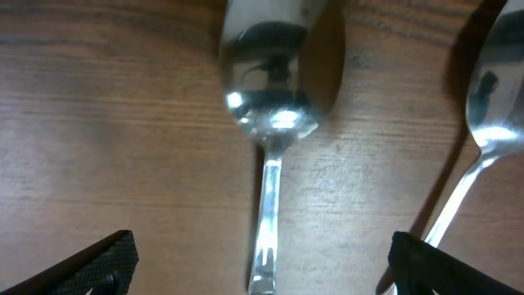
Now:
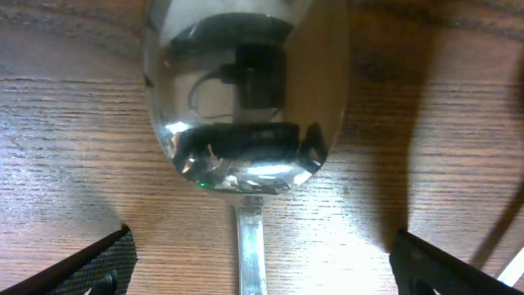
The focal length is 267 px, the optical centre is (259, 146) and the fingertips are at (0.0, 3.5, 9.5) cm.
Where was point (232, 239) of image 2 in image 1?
[253, 186]
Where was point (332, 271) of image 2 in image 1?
[324, 214]
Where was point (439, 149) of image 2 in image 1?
[400, 118]
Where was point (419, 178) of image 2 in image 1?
[387, 139]
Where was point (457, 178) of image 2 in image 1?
[412, 139]
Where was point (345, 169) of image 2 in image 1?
[338, 131]
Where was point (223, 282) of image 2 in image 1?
[242, 223]
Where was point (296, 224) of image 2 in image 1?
[301, 173]
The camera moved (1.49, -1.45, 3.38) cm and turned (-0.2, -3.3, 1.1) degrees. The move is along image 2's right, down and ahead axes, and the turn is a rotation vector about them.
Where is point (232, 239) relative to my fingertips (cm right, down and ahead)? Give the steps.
Match in image 1: (253, 186)
Lens distortion: small
With the camera's turn undone = (253, 186) rotated by (0.2, 3.3, -1.1) degrees = (269, 185)
Disparity in y = 185 - 239 = -54 px
Pixels from centre = 185 - 146 = 39 px
Depth = (focal length * move down - pixels from centre * move ahead) / disparity = (267 * (-1.45) - 39 * 3.38) / (-54) = (-387.15 - 131.82) / (-54) = -518.97 / (-54) = 9.6 cm
Right of the camera = (x - centre x) * depth / focal length = (232 - 259) * 9.6 / 267 = -1.0 cm
Down from the camera = (y - centre y) * depth / focal length = (239 - 146) * 9.6 / 267 = 3.3 cm
From the fingertips = (right, down, depth) - fingertips = (-1.0, 3.3, 9.6) - (0.0, 3.5, 9.5) = (-1.0, -0.2, 0.1) cm
Would the fingertips close on that exact spot? yes
